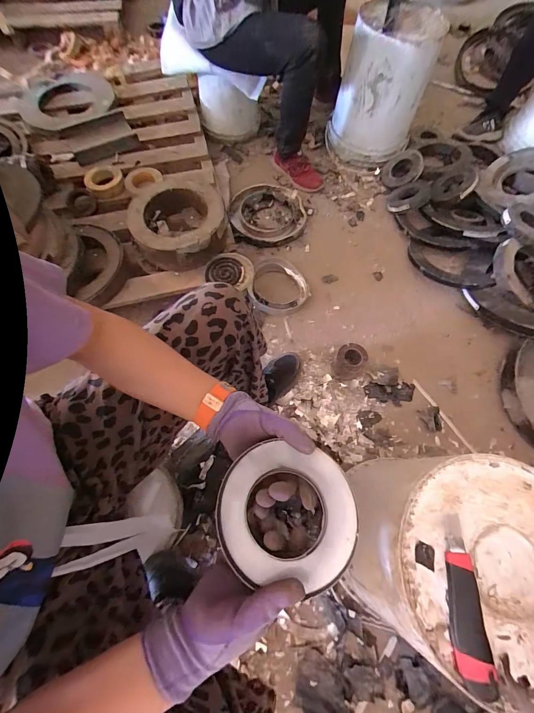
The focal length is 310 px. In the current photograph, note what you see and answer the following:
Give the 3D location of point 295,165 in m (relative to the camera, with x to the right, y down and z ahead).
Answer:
(0.105, -0.708, 1.136)

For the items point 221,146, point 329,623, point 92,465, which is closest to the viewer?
point 92,465

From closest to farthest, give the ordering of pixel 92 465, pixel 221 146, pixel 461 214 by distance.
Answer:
pixel 92 465
pixel 461 214
pixel 221 146

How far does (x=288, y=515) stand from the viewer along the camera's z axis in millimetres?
324

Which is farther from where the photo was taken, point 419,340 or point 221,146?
point 221,146

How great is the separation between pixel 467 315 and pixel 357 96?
0.825 m

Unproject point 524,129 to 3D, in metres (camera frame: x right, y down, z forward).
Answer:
(0.986, -0.868, 1.173)

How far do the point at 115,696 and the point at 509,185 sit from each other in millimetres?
1567

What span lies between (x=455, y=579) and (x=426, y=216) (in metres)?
1.081

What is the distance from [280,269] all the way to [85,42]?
4.237 feet

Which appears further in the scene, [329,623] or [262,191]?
[262,191]

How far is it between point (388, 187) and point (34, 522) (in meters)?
1.381

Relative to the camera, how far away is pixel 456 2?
1.455m

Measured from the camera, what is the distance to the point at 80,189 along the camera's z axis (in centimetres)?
95.3

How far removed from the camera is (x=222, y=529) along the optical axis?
1.063 feet

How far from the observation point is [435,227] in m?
1.071

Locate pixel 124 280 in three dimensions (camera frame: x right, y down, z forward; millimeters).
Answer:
(-418, -223, 901)

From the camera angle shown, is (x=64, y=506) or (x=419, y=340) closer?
(x=64, y=506)

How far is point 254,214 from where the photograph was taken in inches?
44.68

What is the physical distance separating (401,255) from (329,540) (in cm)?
101.1

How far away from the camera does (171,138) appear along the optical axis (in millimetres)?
1043

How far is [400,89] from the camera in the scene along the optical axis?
962 millimetres

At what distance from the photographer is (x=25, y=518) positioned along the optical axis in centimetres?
31.0
